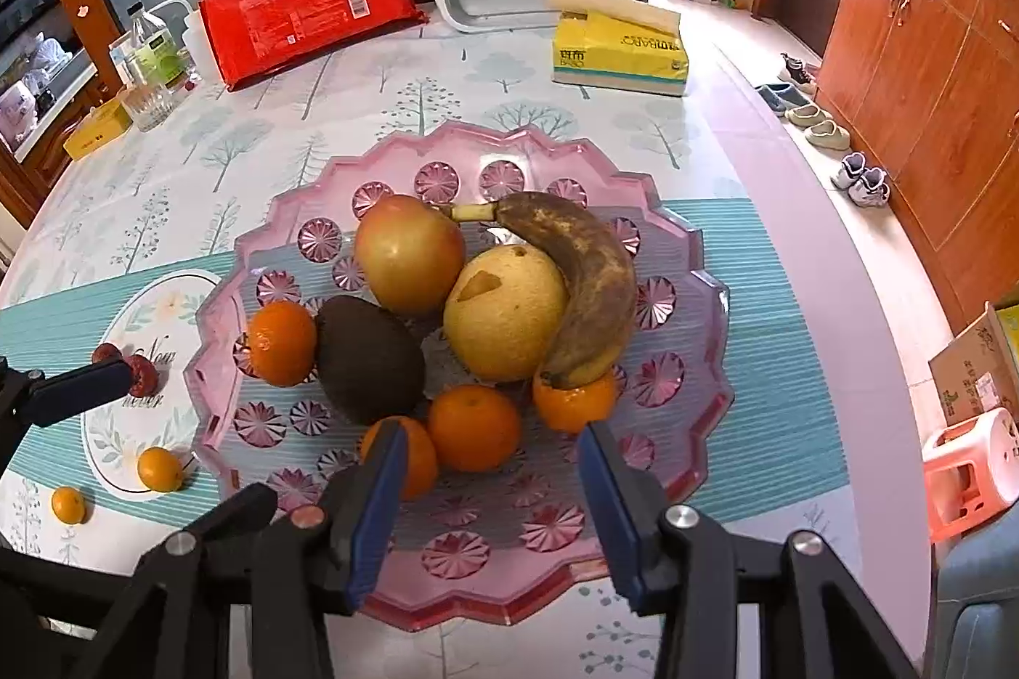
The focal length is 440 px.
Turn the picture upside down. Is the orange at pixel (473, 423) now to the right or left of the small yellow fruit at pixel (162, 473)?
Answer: left
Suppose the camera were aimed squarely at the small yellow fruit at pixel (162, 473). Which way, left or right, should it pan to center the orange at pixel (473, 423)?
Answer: right
